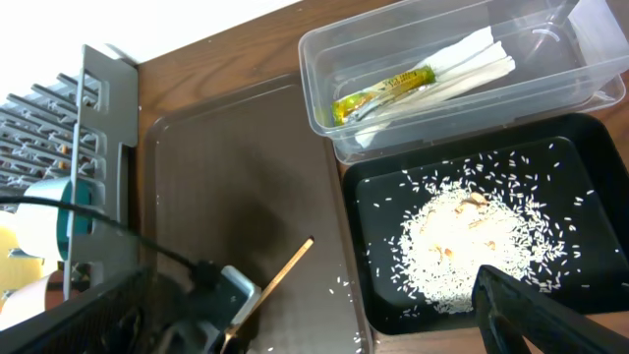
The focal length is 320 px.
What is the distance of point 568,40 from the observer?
373 millimetres

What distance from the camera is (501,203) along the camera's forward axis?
35.3 cm

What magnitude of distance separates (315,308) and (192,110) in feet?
1.161

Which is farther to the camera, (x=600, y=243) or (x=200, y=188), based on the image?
(x=200, y=188)

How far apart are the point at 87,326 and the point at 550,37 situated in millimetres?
504

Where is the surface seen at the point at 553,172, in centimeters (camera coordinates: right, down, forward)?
(26.6, -0.3, 34.7)

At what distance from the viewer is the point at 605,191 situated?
0.323 metres

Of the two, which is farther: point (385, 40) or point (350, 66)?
point (350, 66)

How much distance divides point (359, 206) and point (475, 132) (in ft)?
0.543

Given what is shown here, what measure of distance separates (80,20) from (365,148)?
47.2 centimetres

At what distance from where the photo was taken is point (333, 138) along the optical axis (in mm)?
347

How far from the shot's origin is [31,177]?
56.0cm

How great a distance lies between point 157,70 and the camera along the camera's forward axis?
1.852 feet

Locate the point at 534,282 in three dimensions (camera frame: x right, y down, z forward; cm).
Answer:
(22.9, 11.1, 32.5)

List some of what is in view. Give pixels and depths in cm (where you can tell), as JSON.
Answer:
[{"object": "green-yellow wrapper", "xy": [383, 90], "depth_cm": 39.7}, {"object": "clear tub", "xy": [324, 59]}]

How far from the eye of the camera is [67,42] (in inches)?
20.16

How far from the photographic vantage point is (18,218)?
394 millimetres

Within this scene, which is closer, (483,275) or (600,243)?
(483,275)
